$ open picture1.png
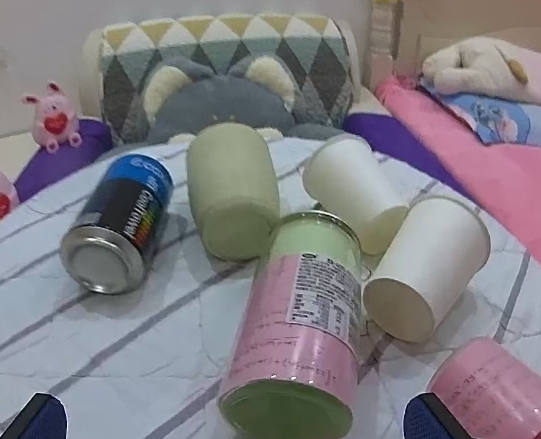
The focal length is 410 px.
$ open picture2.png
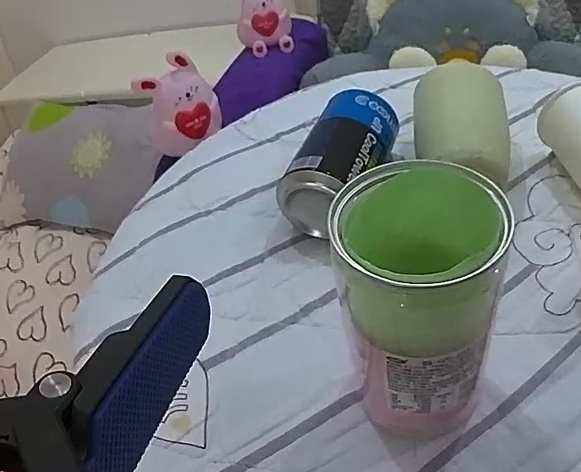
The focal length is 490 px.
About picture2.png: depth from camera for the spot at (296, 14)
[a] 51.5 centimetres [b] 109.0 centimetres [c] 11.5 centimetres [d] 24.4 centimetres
b
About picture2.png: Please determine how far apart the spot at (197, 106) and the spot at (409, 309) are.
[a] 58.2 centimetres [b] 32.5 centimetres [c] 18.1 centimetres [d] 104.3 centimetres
a
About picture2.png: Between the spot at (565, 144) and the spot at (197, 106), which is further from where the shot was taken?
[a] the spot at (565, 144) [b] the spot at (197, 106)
b
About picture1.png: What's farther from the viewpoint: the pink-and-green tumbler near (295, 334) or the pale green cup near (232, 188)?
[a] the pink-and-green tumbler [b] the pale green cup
b
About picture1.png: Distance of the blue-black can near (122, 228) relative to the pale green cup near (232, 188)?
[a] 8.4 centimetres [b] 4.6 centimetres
a
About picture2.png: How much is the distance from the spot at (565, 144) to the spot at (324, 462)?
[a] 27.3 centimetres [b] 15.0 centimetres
a
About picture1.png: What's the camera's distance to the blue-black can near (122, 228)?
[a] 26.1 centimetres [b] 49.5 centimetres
a
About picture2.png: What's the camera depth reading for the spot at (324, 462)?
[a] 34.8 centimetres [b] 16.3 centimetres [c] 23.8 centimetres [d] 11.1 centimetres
c
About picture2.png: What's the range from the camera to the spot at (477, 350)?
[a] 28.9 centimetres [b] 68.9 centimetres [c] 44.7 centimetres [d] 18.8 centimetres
d
